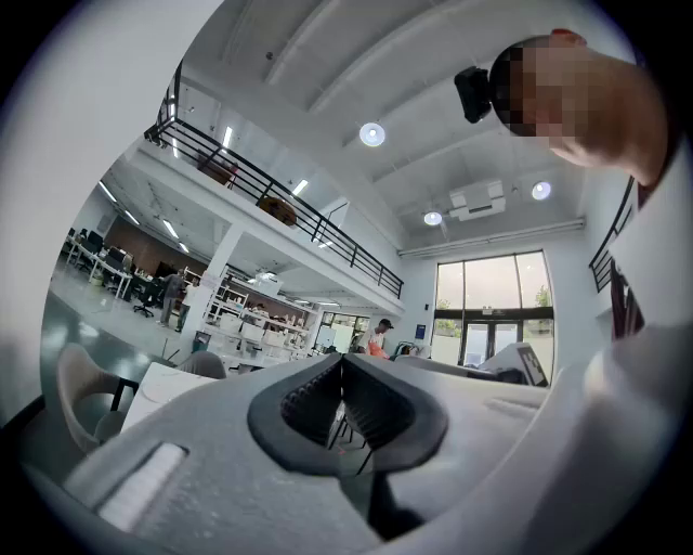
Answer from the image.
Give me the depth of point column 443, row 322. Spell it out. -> four hundred sixty-six centimetres
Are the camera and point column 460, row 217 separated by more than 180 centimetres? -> yep
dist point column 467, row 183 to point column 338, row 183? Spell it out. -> three hundred ninety-two centimetres
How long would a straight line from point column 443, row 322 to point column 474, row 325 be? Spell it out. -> ninety-seven centimetres
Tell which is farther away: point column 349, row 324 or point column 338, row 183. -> point column 349, row 324
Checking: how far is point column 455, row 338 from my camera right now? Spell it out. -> four hundred twenty-two centimetres
